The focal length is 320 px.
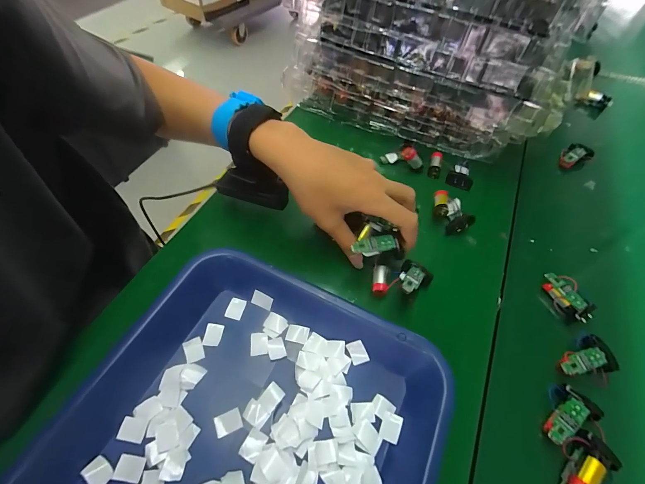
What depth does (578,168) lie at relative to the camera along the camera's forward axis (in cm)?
49.4

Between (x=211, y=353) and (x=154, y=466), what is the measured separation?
85 millimetres

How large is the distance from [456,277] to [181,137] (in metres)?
0.465

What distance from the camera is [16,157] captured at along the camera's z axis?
193 mm

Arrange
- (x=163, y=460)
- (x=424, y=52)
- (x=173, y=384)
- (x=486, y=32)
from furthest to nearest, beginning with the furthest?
1. (x=424, y=52)
2. (x=486, y=32)
3. (x=173, y=384)
4. (x=163, y=460)

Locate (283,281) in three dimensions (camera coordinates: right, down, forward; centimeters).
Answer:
(-3.6, 3.6, 29.4)

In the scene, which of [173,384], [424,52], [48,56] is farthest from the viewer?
[424,52]

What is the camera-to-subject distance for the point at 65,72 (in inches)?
8.01

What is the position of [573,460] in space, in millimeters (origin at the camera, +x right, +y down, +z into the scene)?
(201, 174, 256)

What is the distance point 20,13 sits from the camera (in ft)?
0.547

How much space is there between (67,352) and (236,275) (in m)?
0.150

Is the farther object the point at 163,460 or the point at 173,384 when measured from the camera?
the point at 173,384

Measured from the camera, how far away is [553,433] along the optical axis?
0.256 m

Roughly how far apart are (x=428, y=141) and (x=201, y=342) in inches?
15.01

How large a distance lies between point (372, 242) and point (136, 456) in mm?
253

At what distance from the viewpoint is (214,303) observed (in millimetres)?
303

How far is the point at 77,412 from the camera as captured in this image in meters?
0.249

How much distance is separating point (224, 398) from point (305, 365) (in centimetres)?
7.1

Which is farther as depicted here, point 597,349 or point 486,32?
point 486,32

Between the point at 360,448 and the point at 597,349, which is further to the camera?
the point at 597,349

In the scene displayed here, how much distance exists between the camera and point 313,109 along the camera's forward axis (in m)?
0.486

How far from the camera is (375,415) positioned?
26.2cm

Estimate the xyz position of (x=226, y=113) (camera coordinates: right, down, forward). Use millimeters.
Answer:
(-88, -118, 293)
